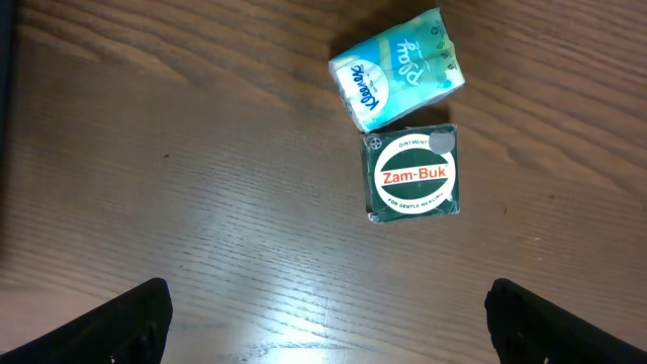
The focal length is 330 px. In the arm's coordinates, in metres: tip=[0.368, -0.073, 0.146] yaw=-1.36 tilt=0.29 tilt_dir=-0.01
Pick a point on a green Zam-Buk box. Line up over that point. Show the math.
Green Zam-Buk box: pixel (414, 174)
Going straight down, the gripper lands at: (311, 191)
Error right in the image ≈ 0.070 m
Error up in the image ≈ 0.017 m
Image right, in the arm's axes = (cos(yaw), sin(yaw)) = (cos(-1.36), sin(-1.36)) = (0.209, -0.978)
Image up, in the arm's axes = (-sin(yaw), cos(yaw)) = (0.978, 0.209)
Move = error right × image right + error up × image up = 0.070 × (0.209, -0.978) + 0.017 × (0.978, 0.209) = (0.031, -0.065) m
Target = tip + move = (0.368, -0.073) + (0.031, -0.065) = (0.399, -0.138) m
Distance to move = √(0.031² + (-0.065)²) = 0.072 m
Already lined up (within 0.02 m)? 0.072 ≥ 0.02, so no
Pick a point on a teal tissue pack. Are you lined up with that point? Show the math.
Teal tissue pack: pixel (397, 69)
Going straight down, the gripper lands at: (311, 191)
Error right in the image ≈ 0.052 m
Error up in the image ≈ 0.084 m
Image right, in the arm's axes = (cos(yaw), sin(yaw)) = (cos(-1.36), sin(-1.36)) = (0.209, -0.978)
Image up, in the arm's axes = (-sin(yaw), cos(yaw)) = (0.978, 0.209)
Move = error right × image right + error up × image up = 0.052 × (0.209, -0.978) + 0.084 × (0.978, 0.209) = (0.093, -0.033) m
Target = tip + move = (0.368, -0.073) + (0.093, -0.033) = (0.461, -0.106) m
Distance to move = √(0.093² + (-0.033)²) = 0.099 m
Lined up (within 0.02 m)? 0.099 ≥ 0.02, so no
